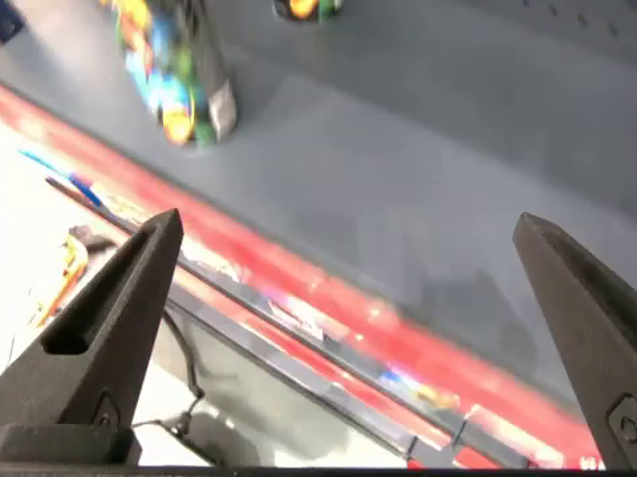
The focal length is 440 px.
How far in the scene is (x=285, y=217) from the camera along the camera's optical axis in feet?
1.07

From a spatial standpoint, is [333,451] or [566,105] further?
[333,451]

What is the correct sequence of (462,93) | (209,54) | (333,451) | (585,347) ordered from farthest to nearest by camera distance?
(333,451) → (462,93) → (209,54) → (585,347)

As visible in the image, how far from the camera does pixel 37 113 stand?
0.39 metres

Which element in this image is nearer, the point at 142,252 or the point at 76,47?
the point at 142,252

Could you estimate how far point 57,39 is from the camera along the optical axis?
1.388 feet

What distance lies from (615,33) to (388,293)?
0.32 metres

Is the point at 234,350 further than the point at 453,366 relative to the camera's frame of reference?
Yes

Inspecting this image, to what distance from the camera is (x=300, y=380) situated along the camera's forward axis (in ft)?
3.80

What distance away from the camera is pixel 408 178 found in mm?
338

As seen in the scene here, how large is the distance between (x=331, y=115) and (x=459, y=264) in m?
0.17

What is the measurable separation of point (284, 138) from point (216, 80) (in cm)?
8.0

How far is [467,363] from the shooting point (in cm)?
27.8

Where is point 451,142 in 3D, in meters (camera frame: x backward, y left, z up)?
(-0.352, -0.109, 0.079)

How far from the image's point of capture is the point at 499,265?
30.2cm

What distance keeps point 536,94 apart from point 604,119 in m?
0.06

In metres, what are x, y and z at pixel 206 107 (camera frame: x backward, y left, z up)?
(-0.311, 0.081, 0.094)

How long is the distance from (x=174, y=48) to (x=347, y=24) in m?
0.21

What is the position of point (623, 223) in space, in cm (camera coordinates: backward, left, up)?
(-31.0, -22.1, 1.1)

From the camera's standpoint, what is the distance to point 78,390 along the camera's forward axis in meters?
0.07

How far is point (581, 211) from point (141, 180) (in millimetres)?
340

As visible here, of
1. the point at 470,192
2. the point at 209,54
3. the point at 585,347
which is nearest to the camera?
the point at 585,347

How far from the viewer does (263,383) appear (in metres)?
1.23
